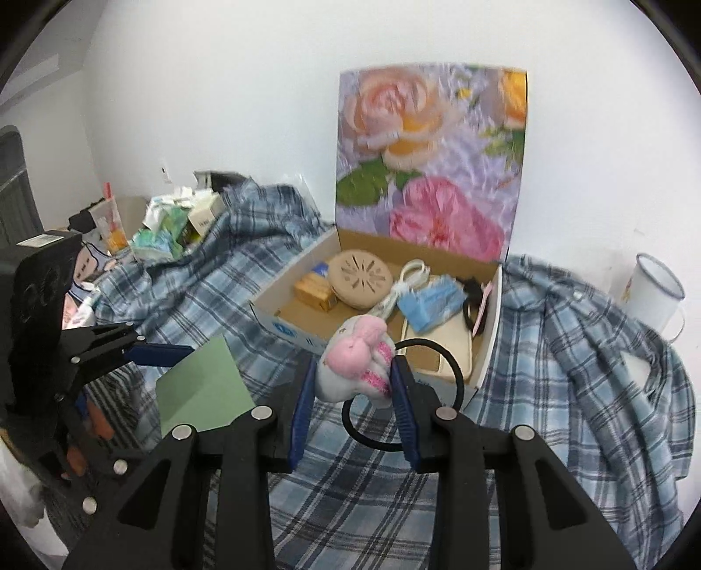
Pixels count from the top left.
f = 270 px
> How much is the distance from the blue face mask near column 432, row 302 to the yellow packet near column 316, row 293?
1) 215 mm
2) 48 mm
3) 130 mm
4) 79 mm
3) 130 mm
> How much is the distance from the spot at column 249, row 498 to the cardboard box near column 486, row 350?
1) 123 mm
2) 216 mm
2) 216 mm
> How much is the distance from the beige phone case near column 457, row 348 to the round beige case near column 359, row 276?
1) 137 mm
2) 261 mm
1) 137 mm
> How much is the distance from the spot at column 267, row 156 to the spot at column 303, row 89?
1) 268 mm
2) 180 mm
2) 180 mm
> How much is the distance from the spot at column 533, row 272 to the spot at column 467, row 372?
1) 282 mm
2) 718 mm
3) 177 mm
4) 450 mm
3) 177 mm
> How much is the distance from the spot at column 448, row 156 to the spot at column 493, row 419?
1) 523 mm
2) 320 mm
2) 320 mm
